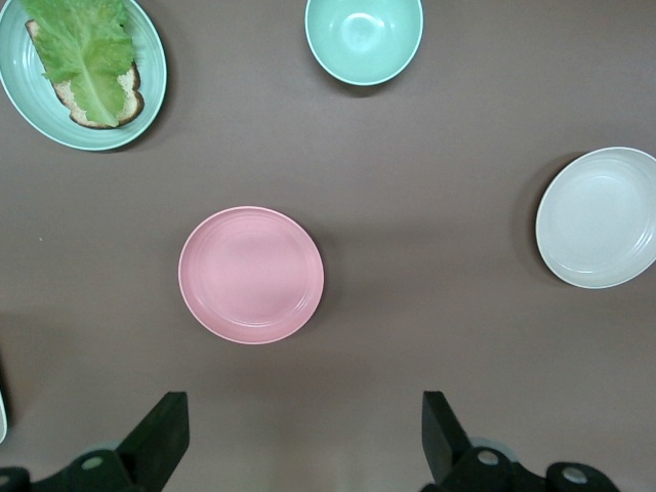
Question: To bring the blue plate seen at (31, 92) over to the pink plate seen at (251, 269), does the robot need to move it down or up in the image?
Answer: down

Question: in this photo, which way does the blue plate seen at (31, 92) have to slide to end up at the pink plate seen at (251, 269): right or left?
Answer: right

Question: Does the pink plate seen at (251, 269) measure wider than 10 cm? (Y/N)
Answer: Y

